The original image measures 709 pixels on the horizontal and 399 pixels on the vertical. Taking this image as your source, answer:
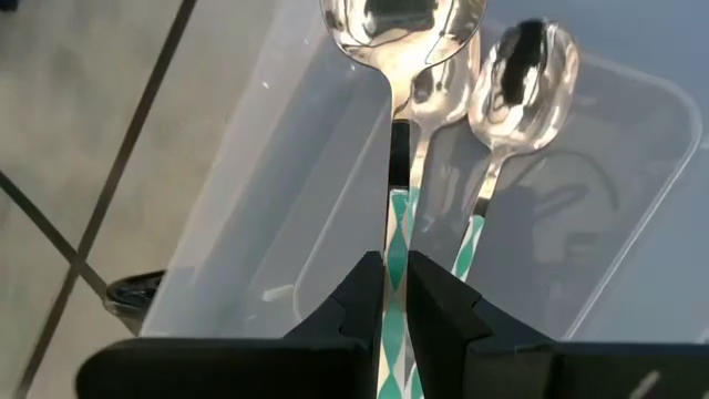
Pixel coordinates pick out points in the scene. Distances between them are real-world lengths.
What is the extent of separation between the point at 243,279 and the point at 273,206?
4.4 centimetres

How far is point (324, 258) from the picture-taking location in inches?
6.98

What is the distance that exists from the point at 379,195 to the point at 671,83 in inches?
4.72

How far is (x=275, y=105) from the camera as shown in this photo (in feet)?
0.636

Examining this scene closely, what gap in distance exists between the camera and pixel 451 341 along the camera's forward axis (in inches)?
2.54

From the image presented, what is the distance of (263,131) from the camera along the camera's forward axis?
0.642 ft

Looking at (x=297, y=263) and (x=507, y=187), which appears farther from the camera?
(x=297, y=263)

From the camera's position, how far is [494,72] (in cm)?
13.2

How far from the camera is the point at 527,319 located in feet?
0.478

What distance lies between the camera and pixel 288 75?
19.1 cm

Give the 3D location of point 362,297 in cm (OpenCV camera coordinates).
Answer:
(0.1, 1.9, 7.3)

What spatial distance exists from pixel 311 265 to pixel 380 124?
3.02 inches

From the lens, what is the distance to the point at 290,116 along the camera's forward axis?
0.617 feet

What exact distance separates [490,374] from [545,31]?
0.120 metres

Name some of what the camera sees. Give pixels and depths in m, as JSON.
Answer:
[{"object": "like spoon", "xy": [522, 70], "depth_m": 0.127}, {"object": "shiny spoon", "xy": [401, 28], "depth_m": 0.106}]

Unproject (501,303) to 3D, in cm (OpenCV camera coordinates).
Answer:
(6.0, 4.2, 15.0)

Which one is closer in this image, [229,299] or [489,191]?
[489,191]

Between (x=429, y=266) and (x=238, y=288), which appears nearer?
(x=429, y=266)
